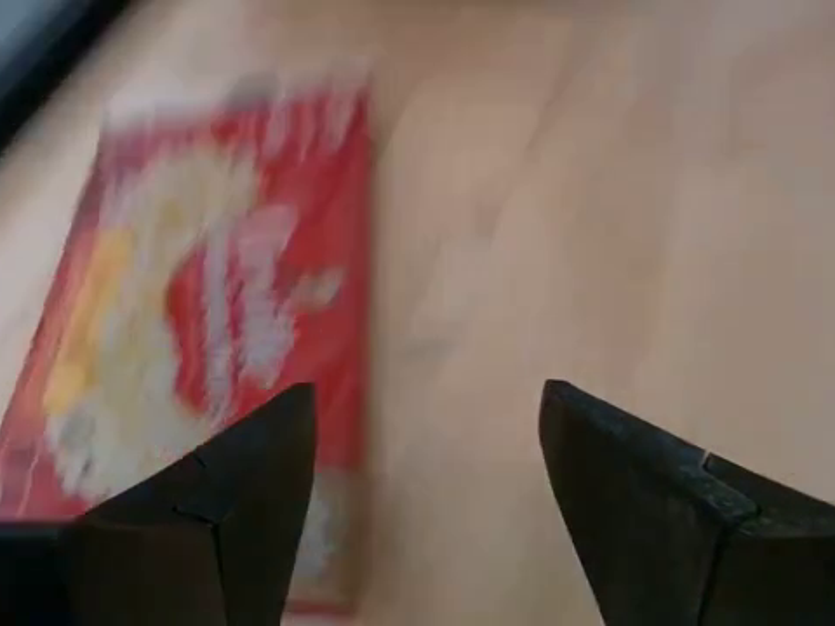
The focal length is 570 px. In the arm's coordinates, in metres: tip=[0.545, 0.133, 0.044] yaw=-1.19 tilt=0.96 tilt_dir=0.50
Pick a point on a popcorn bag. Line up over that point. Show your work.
Popcorn bag: at (206, 305)
Spot straight below the gripper: (449, 474)
Offset right in the picture ≈ -0.059 m
Offset up in the picture ≈ 0.041 m
Picture right, in the arm's axes = (cos(yaw), sin(yaw)) = (cos(-1.19), sin(-1.19)) = (0.372, -0.928)
Picture up, in the arm's axes = (-sin(yaw), cos(yaw)) = (0.928, 0.372)
Move = offset right × picture right + offset up × picture up = -0.059 × (0.372, -0.928) + 0.041 × (0.928, 0.372) = (0.016, 0.070) m
New position = tip + move = (0.545, 0.133) + (0.016, 0.070) = (0.561, 0.203) m
Length of the move = √(0.016² + 0.070²) = 0.072 m
Lined up before the move (within 0.02 m)? 0.072 ≥ 0.02, so no
